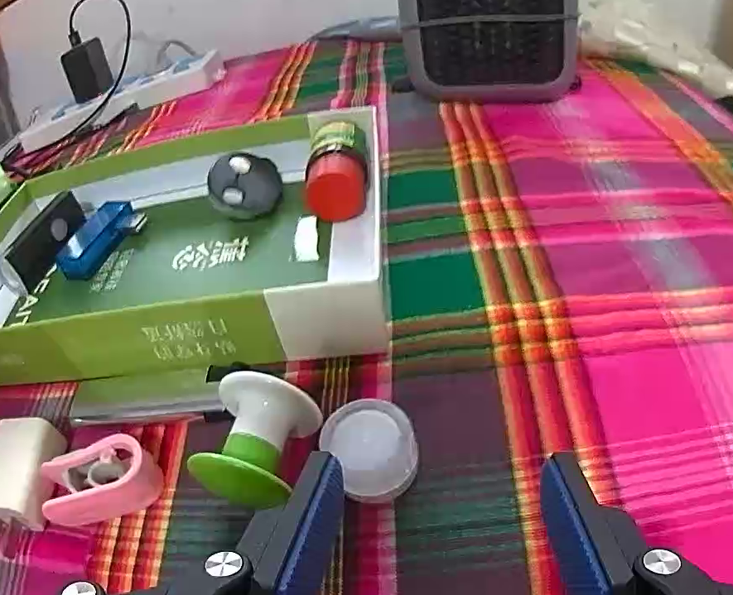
the black disc located at (245, 185) depth value ... 25.2 cm
the green box located at (108, 345) observed depth ... 17.9 cm
depth at the white charger located at (14, 472) ... 14.9 cm
farthest of the green-and-white spool located at (254, 434) and the plaid cloth located at (689, 320) ... the plaid cloth
the grey heater located at (487, 8) z distance from camera ... 28.0 cm
closer to camera (the red-capped bottle located at (337, 170) vs the spot at (463, 294)) ... the spot at (463, 294)
less depth (the blue gadget located at (97, 242) vs the spot at (220, 530)) ... the spot at (220, 530)
